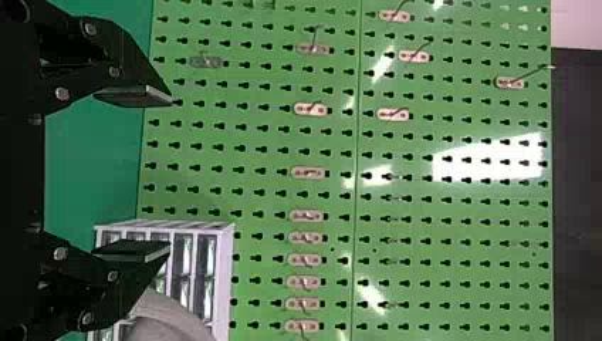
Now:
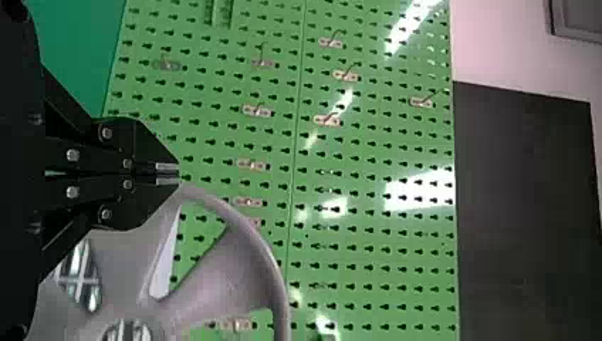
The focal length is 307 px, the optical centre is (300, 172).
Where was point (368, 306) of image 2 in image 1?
[445, 325]
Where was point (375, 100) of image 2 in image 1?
[451, 83]
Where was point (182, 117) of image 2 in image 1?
[227, 122]
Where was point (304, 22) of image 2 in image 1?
out of view
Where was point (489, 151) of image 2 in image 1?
[594, 135]
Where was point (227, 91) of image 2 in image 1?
[276, 88]
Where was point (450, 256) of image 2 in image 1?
[544, 268]
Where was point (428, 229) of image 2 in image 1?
[516, 238]
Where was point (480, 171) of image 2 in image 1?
[581, 161]
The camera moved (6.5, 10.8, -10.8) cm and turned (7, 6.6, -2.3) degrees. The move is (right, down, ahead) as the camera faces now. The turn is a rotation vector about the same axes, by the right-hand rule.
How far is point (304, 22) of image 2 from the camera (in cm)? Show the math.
In image 1: out of view, so can't triangulate
Depth ≈ 92.0 cm
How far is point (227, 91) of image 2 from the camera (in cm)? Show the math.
In image 1: (276, 88)
Lens distortion: small
With the camera's turn undone = (276, 88) rotated by (-7, -6.6, 2.3) degrees = (244, 125)
Disparity in y = 125 - 91 = 34 px
Pixels from centre = 125 - 172 = -47 px
Depth = (focal length · move down - pixels from centre · move ahead) / disparity = (307 · 10.8 - (-47) · (-10.8)) / 34 = (3315.6 - 507.6) / 34 = 2808 / 34 = 82.6 cm
